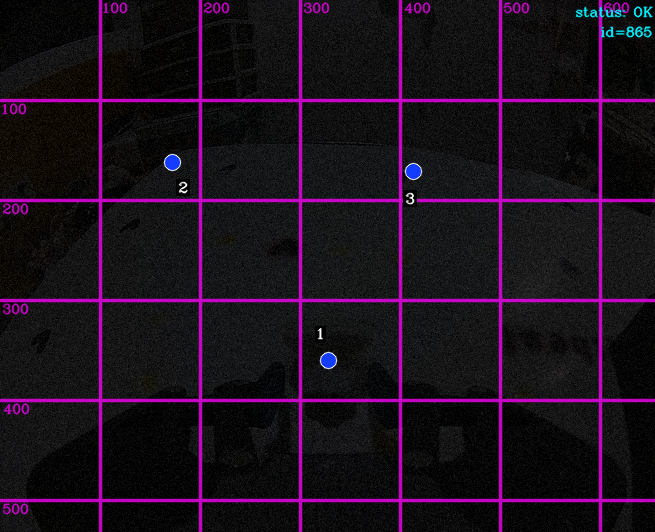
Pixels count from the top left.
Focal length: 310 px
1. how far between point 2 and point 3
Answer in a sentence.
The estimated distance from point 3 to point 2 is 40.1 centimeters.
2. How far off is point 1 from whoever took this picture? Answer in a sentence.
The distance between the lens and point 1 is 15.3 centimeters.
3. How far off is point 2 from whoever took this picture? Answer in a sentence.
The distance from the camera to point 2 comes out to 45.1 centimeters.
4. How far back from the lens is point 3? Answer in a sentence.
From the lens, point 3 is about 37.2 centimeters away.
